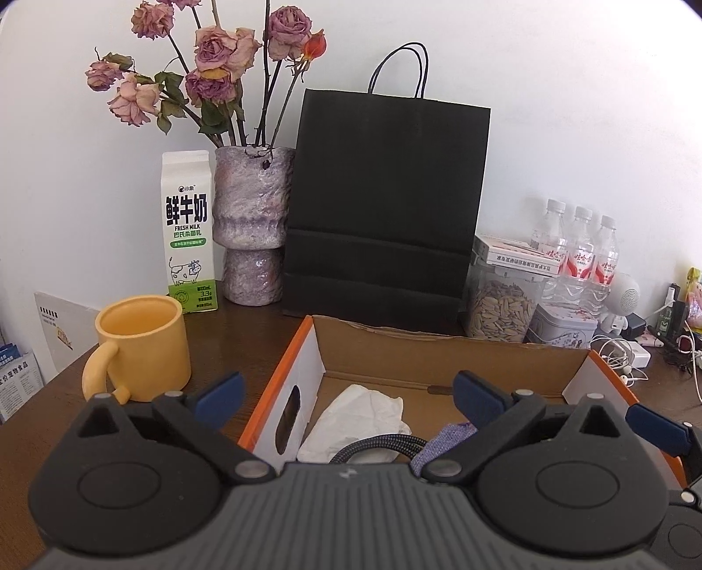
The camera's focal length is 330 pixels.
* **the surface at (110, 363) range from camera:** 22.4 cm
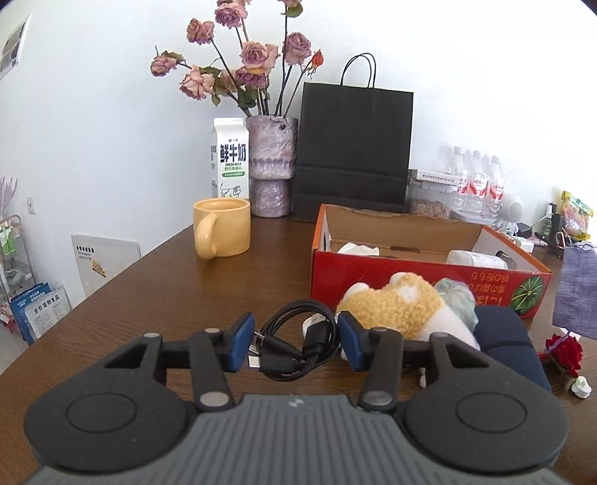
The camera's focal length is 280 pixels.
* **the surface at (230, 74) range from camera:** 53.7 cm
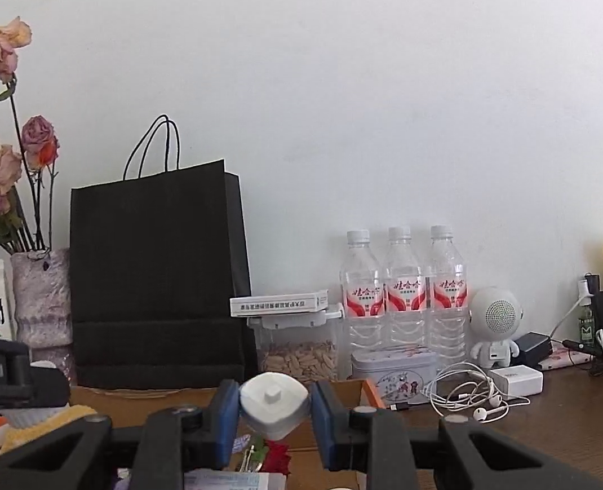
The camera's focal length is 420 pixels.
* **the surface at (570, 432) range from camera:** 33.0 cm
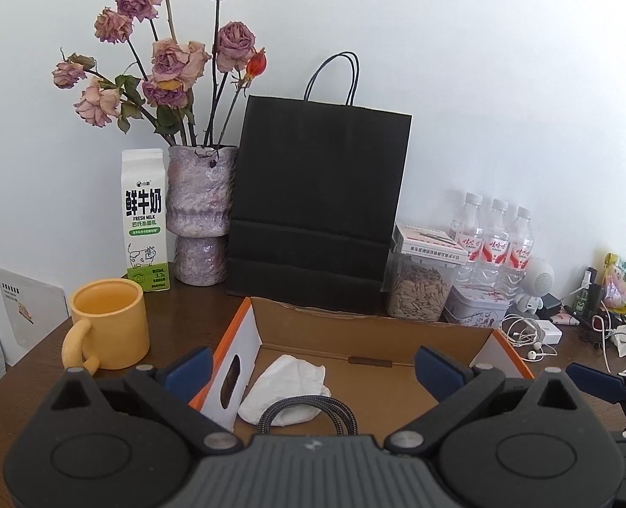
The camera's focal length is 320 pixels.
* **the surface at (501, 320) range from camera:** 49.2 cm
